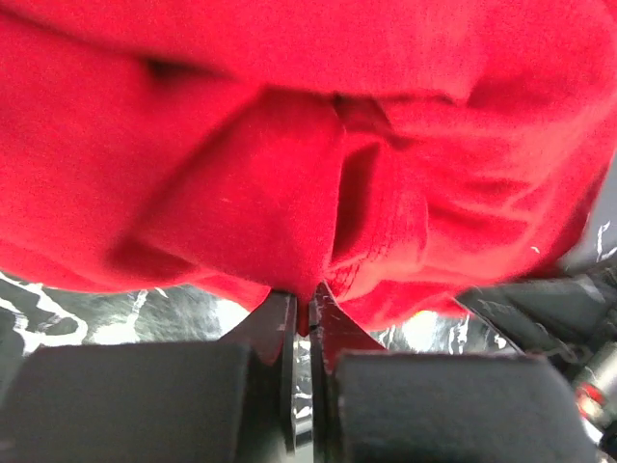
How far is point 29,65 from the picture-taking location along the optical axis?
3.79 inches

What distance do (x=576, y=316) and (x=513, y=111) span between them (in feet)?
0.453

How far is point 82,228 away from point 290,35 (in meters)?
0.087

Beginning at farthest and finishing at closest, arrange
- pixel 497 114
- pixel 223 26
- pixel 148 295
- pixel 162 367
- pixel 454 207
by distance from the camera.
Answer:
pixel 148 295, pixel 454 207, pixel 497 114, pixel 223 26, pixel 162 367

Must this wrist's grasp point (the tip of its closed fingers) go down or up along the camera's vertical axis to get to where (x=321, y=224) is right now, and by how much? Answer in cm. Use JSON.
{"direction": "up", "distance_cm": 2.3}

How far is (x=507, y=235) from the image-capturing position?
0.184 m

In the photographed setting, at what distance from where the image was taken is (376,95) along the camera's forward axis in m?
0.129

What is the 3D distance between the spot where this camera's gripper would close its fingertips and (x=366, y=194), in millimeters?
43

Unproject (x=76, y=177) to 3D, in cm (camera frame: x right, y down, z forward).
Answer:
(-6.9, -1.7, 11.0)

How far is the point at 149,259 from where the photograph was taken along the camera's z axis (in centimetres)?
13.6

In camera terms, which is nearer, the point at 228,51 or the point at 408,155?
the point at 228,51

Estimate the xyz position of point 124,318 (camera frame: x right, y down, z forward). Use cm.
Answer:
(-9.6, 4.3, 19.3)

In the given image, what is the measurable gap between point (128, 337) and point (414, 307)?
16.6cm

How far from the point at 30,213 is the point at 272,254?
76 mm

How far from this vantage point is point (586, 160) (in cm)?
18.6

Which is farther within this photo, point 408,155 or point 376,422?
point 408,155

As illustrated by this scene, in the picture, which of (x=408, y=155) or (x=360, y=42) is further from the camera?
(x=408, y=155)

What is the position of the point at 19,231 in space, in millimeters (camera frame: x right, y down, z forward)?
(-93, -1, 120)

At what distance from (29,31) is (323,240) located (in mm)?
101

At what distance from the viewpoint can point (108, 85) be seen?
0.335ft

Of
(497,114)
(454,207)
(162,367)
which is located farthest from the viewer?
(454,207)

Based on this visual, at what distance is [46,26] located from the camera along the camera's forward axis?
0.309ft

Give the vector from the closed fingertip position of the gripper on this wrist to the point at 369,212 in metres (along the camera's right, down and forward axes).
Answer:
(0.026, -0.028, 0.004)

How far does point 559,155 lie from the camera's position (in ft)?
0.544

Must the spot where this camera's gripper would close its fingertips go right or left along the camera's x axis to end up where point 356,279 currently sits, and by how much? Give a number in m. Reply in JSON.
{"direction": "right", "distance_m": 0.023}

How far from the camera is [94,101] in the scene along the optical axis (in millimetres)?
102

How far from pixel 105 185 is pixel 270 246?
55 millimetres
